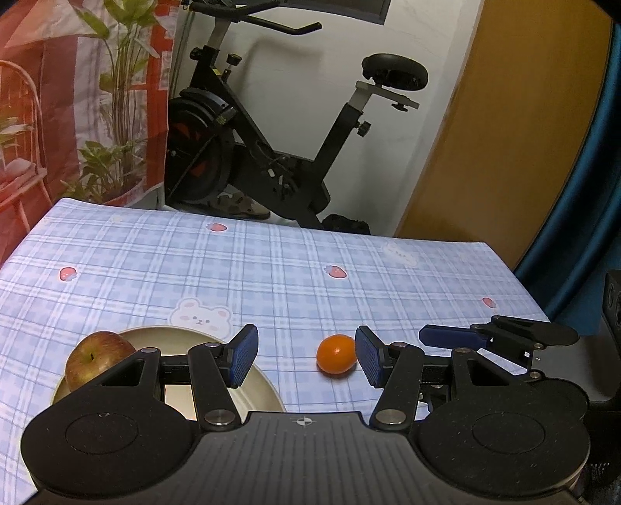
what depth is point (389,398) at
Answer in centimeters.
Approximately 6.5 cm.
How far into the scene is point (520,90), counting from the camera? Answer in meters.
Looks like 0.379 m.
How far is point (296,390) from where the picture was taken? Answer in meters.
The camera is 0.229 m from point (296,390).
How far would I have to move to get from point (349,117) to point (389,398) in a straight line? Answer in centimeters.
My estimate is 88.3 cm.
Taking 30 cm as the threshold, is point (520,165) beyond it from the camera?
yes
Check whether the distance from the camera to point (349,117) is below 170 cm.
yes
